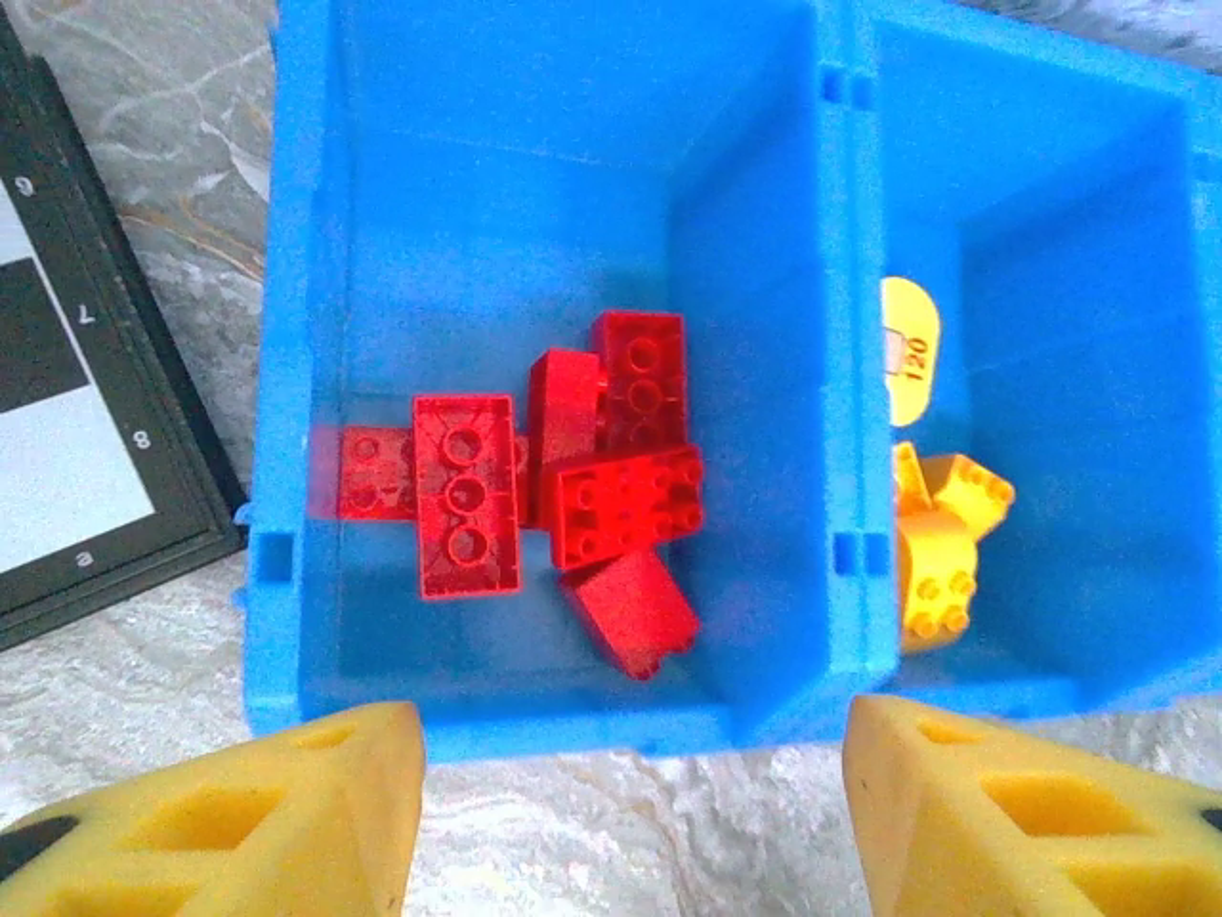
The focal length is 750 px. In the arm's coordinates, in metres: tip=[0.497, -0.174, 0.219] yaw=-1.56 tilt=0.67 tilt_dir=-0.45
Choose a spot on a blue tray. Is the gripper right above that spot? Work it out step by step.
Blue tray: pixel (308, 287)
Going straight down, the gripper lands at: (456, 627)
Offset right in the image ≈ -0.048 m
Offset up in the image ≈ 0.086 m
Image right, in the arm's axes = (cos(yaw), sin(yaw)) = (cos(-1.56), sin(-1.56)) = (0.011, -1.000)
Image up, in the arm's axes = (-sin(yaw), cos(yaw)) = (1.000, 0.011)
Move = offset right * image right + offset up * image up = -0.048 * (0.011, -1.000) + 0.086 * (1.000, 0.011) = (0.085, 0.049) m
Target = tip + move = (0.497, -0.174) + (0.085, 0.049) = (0.582, -0.125) m
Length of the move = sqrt(0.085^2 + 0.049^2) = 0.098 m
Lined up (within 0.02 m)? 0.098 >= 0.02, so no
